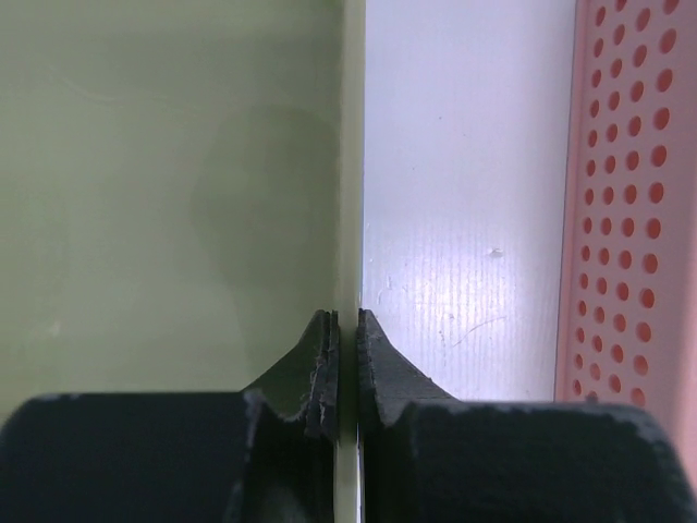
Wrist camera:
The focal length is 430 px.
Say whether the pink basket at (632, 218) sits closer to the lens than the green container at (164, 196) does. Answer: Yes.
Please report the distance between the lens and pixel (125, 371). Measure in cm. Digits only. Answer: 22.3
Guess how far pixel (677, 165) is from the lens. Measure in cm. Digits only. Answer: 16.1
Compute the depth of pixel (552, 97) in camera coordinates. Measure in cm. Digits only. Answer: 22.6
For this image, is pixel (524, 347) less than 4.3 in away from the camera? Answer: No.
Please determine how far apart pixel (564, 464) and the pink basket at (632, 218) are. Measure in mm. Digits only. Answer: 191
